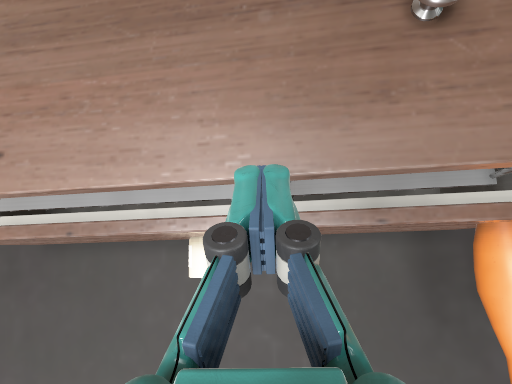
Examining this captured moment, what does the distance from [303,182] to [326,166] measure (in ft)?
1.278

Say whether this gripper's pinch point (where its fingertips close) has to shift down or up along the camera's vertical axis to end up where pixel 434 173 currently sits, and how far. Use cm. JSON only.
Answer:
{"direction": "up", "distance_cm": 3.9}

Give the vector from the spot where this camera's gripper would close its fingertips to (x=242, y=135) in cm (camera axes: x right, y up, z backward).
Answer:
(-1.2, 4.4, -7.7)

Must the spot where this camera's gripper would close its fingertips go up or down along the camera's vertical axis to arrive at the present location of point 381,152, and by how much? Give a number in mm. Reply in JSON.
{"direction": "up", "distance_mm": 31}

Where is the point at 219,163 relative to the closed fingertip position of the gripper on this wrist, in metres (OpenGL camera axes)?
(-0.028, 0.025, -0.077)

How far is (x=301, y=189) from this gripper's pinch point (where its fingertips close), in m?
0.458

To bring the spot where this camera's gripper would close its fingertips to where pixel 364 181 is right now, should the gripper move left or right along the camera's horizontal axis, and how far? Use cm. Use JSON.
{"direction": "right", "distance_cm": 19.9}

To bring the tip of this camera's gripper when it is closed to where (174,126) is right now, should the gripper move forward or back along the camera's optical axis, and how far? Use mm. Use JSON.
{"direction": "forward", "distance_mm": 86}

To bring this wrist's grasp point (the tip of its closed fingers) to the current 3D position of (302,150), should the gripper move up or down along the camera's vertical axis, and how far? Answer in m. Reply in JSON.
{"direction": "up", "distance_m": 0.033}

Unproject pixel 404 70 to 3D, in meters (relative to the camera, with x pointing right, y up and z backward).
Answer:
(0.099, 0.081, -0.204)

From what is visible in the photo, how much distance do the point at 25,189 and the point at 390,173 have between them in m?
0.267

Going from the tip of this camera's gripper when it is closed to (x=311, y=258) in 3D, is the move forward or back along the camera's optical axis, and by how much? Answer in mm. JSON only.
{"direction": "back", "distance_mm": 44}

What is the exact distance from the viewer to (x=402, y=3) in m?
0.211

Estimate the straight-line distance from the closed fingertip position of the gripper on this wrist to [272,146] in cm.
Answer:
8.2

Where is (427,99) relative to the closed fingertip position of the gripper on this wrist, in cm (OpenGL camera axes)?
(10.8, 6.5, -6.2)

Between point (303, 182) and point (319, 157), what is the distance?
388 mm

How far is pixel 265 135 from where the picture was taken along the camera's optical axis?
0.211 metres

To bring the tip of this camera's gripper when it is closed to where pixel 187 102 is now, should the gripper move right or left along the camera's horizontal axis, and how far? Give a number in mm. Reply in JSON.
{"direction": "left", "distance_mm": 53}

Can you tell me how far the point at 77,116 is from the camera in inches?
9.30

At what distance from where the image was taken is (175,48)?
23.3 cm
